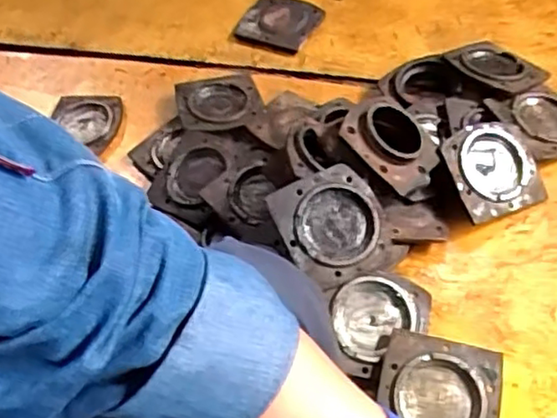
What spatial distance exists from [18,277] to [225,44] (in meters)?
1.471

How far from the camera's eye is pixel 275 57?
1610 millimetres

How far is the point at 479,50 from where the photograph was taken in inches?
59.60

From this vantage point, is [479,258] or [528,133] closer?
[479,258]

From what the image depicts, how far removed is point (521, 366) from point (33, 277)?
80.6 cm

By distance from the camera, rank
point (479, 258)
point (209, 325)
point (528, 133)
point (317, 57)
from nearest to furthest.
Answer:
1. point (209, 325)
2. point (479, 258)
3. point (528, 133)
4. point (317, 57)

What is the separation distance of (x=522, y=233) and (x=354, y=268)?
0.343 meters

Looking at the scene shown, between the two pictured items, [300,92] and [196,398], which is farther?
[300,92]

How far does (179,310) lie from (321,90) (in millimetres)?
1255

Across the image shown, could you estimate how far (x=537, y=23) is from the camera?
5.468ft

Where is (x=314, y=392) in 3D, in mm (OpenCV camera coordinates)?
(20, 101, 354)

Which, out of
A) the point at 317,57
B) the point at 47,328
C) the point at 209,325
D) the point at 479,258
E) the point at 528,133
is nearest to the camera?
the point at 47,328

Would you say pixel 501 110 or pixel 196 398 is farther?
pixel 501 110

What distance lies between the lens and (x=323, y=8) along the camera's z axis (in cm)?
194.3

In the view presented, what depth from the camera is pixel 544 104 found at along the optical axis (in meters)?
1.323

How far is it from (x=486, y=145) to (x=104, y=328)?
3.226ft

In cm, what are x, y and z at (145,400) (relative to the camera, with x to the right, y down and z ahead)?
(-6.8, 9.7, 32.9)

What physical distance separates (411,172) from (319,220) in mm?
179

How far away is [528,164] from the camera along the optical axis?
1161mm

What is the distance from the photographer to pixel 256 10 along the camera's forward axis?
1.850 meters

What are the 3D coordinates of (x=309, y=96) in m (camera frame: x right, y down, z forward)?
(0.073, -0.261, 1.508)

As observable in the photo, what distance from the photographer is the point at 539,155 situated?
1.218 meters

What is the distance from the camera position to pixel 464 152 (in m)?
1.152
